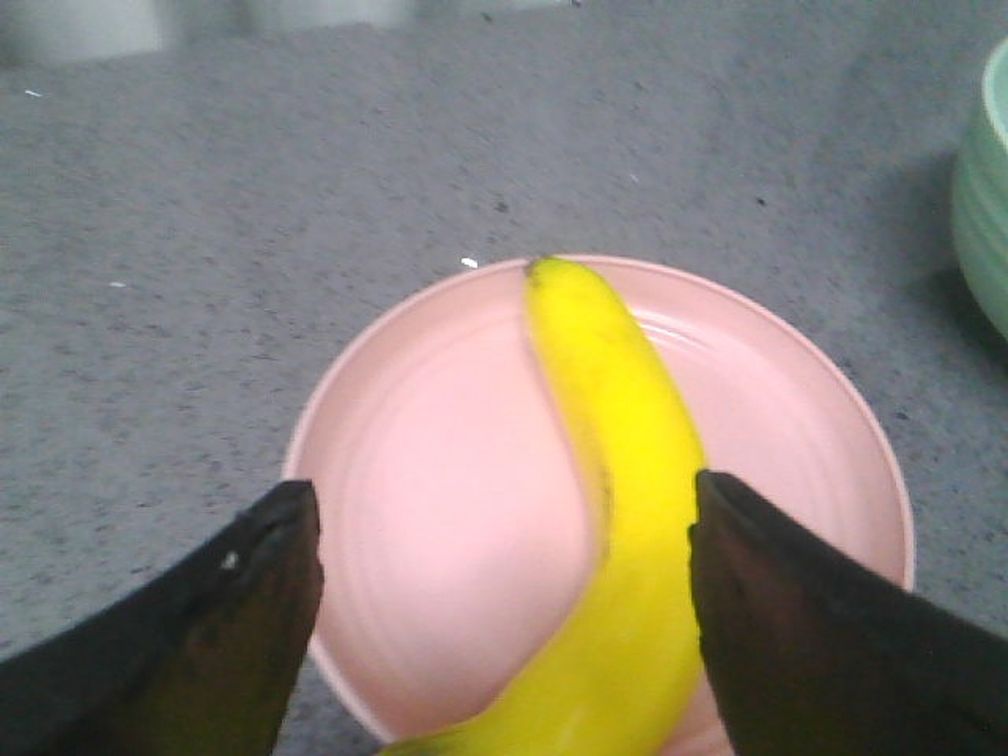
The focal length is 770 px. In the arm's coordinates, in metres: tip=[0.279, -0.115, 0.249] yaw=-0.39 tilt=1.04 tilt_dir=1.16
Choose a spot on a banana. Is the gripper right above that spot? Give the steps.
Banana: pixel (607, 689)
Where the gripper would land: (470, 730)
Error right in the picture ≈ 0.033 m
Error up in the picture ≈ 0.009 m
Picture right, in the arm's axes = (cos(yaw), sin(yaw)) = (cos(-0.39), sin(-0.39)) = (0.925, -0.380)
Picture up, in the arm's axes = (-sin(yaw), cos(yaw)) = (0.380, 0.925)
Move = error right * picture right + error up * picture up = 0.033 * (0.925, -0.380) + 0.009 * (0.380, 0.925) = (0.034, -0.004) m
New position = tip + move = (0.279, -0.115) + (0.034, -0.004) = (0.313, -0.119) m
Length of the move = sqrt(0.034^2 + (-0.004)^2) = 0.034 m
Lined up (within 0.02 m)? 0.034 >= 0.02, so no
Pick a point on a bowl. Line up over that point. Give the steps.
Bowl: pixel (429, 441)
Where the gripper would land: (470, 730)
Error right in the picture ≈ -0.017 m
Error up in the picture ≈ 0.105 m
Picture right, in the arm's axes = (cos(yaw), sin(yaw)) = (cos(-0.39), sin(-0.39)) = (0.925, -0.380)
Picture up, in the arm's axes = (-sin(yaw), cos(yaw)) = (0.380, 0.925)
Move = error right * picture right + error up * picture up = -0.017 * (0.925, -0.380) + 0.105 * (0.380, 0.925) = (0.024, 0.104) m
New position = tip + move = (0.279, -0.115) + (0.024, 0.104) = (0.303, -0.011) m
Length of the move = sqrt(0.024^2 + 0.104^2) = 0.107 m
Lined up already (within 0.02 m)? 0.107 >= 0.02, so no
